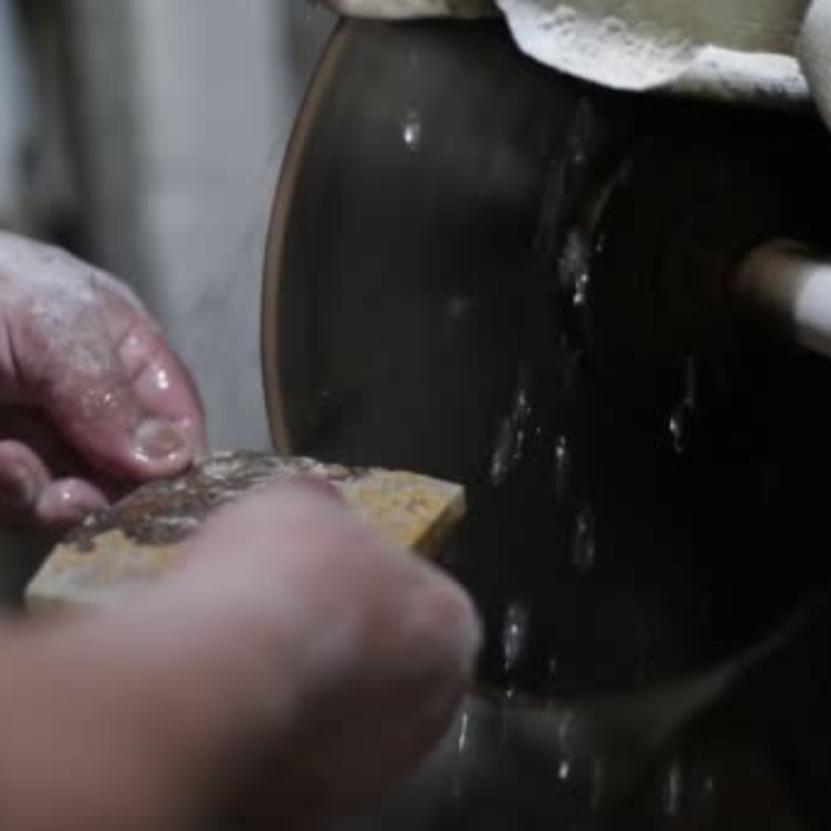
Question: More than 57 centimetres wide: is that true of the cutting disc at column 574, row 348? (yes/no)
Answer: no

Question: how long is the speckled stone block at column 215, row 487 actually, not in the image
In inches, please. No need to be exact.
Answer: about 6 inches

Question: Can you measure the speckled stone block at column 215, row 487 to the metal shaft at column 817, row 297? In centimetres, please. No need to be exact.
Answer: about 22 centimetres

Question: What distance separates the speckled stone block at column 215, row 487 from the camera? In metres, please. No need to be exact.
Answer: about 0.81 metres

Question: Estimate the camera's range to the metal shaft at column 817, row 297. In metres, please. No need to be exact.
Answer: about 0.84 metres

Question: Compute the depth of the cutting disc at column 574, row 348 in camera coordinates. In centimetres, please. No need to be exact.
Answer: about 91 centimetres

